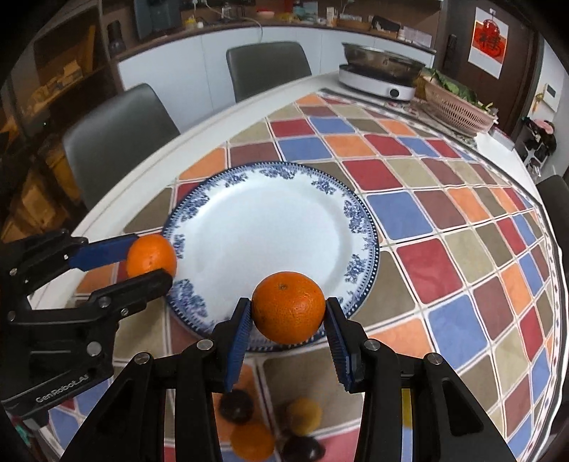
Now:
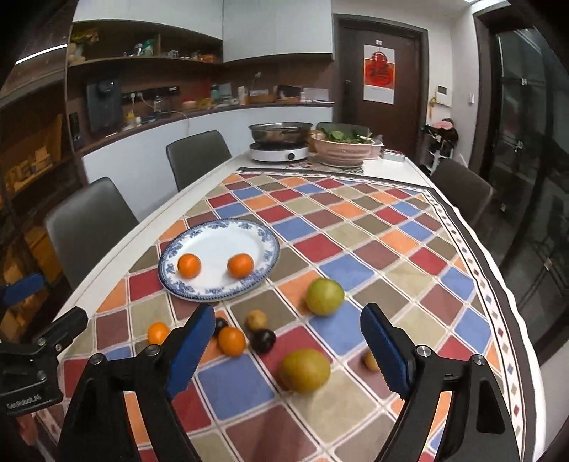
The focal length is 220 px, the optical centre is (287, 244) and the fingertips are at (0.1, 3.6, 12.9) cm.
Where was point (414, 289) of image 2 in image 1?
[509, 379]
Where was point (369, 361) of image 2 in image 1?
out of view
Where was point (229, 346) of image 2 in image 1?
[247, 458]
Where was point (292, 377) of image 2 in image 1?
out of view
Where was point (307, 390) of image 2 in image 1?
out of view
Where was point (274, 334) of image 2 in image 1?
[323, 450]
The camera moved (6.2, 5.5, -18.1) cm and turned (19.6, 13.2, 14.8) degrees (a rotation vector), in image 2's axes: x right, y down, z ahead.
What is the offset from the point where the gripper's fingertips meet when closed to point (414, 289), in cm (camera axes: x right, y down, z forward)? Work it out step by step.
Match in image 1: (509, 379)
Lens distortion: too large to triangulate
Depth by eye ~ 30.3 cm
Right of the camera ~ 20.2 cm
Down from the camera ~ 7.0 cm
From the fingertips = (right, down, depth) - fingertips = (20.2, 7.0, 30.3) - (0.1, 3.6, 12.9) = (20.1, 3.4, 17.4) cm
Between the fingers? no
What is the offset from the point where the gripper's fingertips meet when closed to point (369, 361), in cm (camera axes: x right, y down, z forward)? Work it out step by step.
Match in image 1: out of view, so can't triangulate
Depth by eye ~ 20.5 cm
Right of the camera ~ 9.0 cm
Down from the camera ~ 12.9 cm
From the fingertips = (right, down, depth) - fingertips = (9.0, 12.9, 20.5) - (0.1, 3.6, 12.9) = (8.9, 9.3, 7.6) cm
Between the fingers? no
